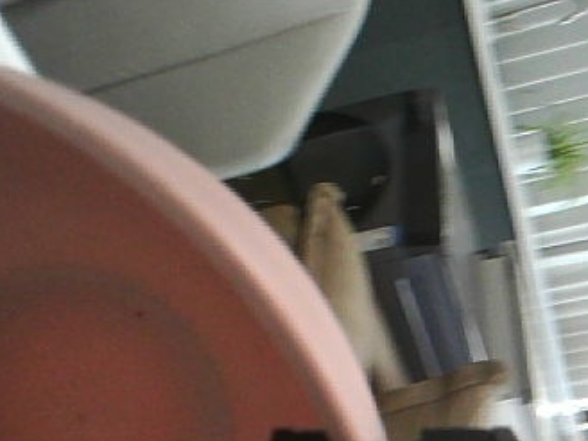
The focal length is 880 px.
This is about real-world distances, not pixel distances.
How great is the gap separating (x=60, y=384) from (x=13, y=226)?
3.3 centimetres

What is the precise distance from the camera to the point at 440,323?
1.83 metres

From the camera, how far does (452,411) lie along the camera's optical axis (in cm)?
155.0

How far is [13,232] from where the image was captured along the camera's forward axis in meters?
0.14

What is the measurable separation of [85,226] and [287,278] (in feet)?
0.16

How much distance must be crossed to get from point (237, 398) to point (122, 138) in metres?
0.06

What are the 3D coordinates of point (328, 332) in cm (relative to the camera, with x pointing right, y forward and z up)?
(0.4, 10.5, -1.3)

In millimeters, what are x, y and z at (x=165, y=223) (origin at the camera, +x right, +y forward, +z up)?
(-19, 132, 0)

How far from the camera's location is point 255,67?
41.02 inches

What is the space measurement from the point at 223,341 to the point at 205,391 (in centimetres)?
1.3

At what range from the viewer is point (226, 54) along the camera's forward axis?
3.455 feet

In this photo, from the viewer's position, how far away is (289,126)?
101.7 centimetres

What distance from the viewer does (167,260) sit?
0.14m

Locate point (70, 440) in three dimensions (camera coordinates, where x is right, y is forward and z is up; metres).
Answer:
(-0.040, 0.162, -0.040)

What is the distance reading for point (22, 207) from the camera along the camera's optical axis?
13.9 cm

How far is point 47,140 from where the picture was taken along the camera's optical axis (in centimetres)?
12.4
